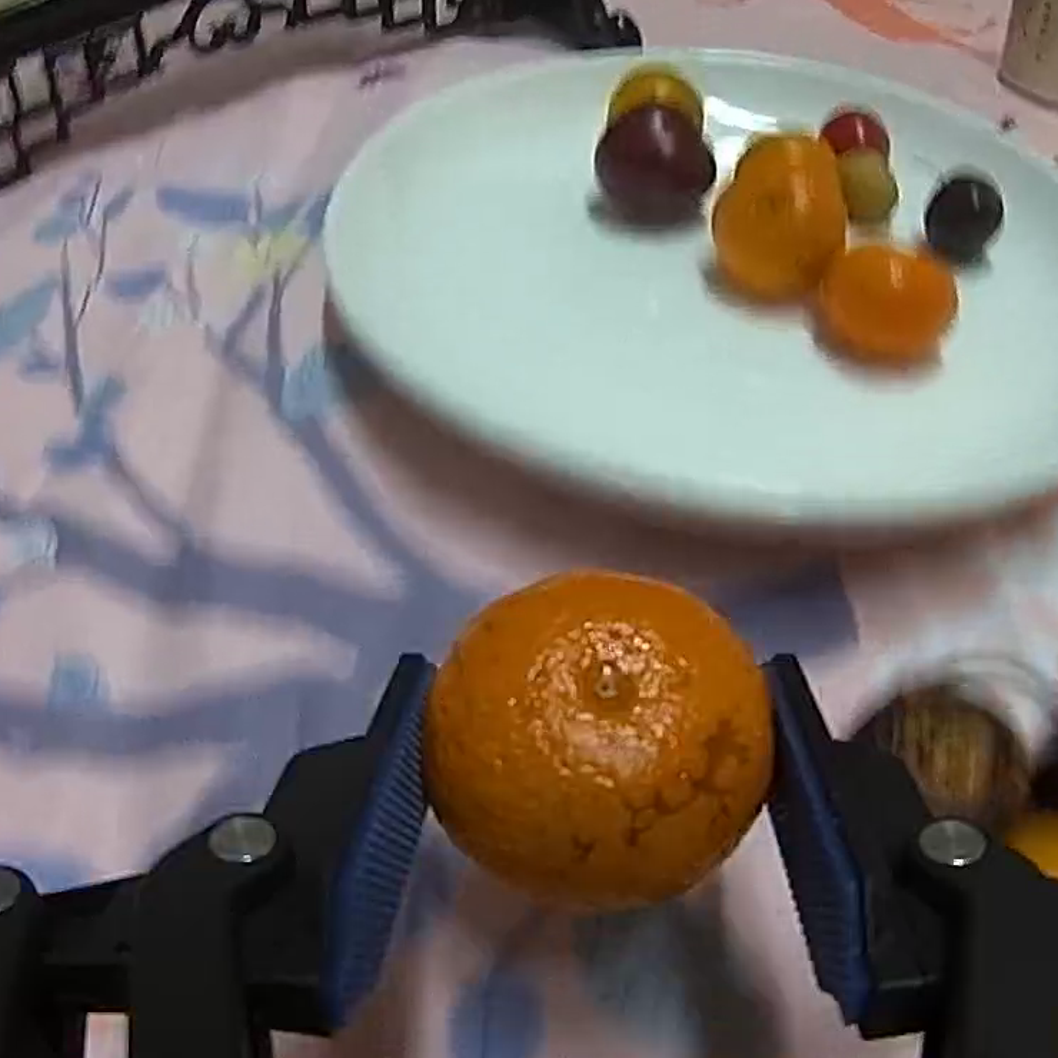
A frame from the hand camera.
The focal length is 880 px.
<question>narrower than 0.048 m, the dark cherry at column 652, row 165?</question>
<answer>yes</answer>
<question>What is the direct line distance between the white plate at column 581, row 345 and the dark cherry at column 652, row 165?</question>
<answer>about 0.069 m</answer>
